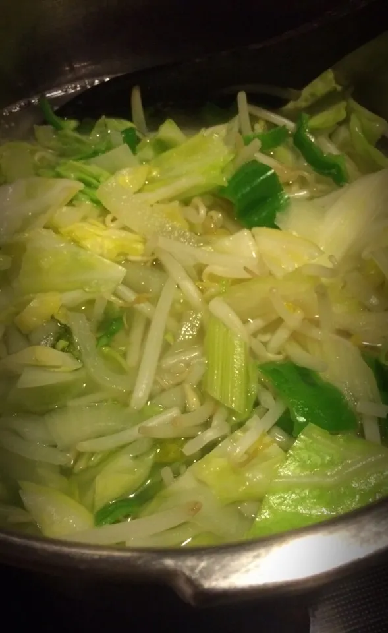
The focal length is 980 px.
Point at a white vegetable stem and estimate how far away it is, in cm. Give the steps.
Position in the image: (153, 347)
Opposite edges: (137, 408), (171, 279)
Size in pixels = √((171 - 137)² + (408 - 279)²) = 133 px
Physical size ≈ 5.0 cm
Depth = focal length × physical size / size in pixels = 980 × 5.0 / 133 = 36.8 cm
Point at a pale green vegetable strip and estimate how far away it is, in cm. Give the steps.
Position in the image: (55, 510)
Opposite edges: (21, 490), (88, 529)
Size in pixels = √((88 - 21)² + (529 - 490)²) = 78 px
Physical size ≈ 2.6 cm
Depth = focal length × physical size / size in pixels = 980 × 2.6 / 78 = 32.7 cm
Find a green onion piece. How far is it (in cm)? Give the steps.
Position in the image: (226, 367)
Opposite edges: (216, 317), (237, 412)
Size in pixels = √((237 - 216)² + (412 - 317)²) = 97 px
Physical size ≈ 3.5 cm
Depth = focal length × physical size / size in pixels = 980 × 3.5 / 97 = 35.4 cm
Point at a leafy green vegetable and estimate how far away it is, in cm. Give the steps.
Position in the image: (64, 267)
Opposite edges: (22, 259), (122, 277)
Size in pixels = √((122 - 22)² + (277 - 259)²) = 102 px
Physical size ≈ 4.0 cm
Depth = focal length × physical size / size in pixels = 980 × 4.0 / 102 = 38.4 cm
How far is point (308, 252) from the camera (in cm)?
38.4
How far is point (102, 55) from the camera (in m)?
0.474
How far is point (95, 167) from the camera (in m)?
0.416
